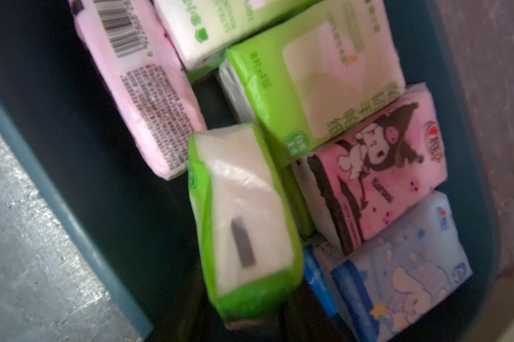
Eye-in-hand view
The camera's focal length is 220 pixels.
gripper advance to level with the dark teal storage box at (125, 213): 0.01 m
jaws-to-pink cartoon-print packet at (375, 171) translation: right 0.06 m, up 0.03 m, forward 0.02 m
required vertical TCP shift to the dark teal storage box, wrist frame: up 0.02 m
in-hand camera vertical offset from the tool axis to the green packet at (309, 76): up 0.07 m
the barcoded pink packet at (121, 31) from fingertips, gripper axes: left 0.04 m, up 0.09 m, forward 0.02 m
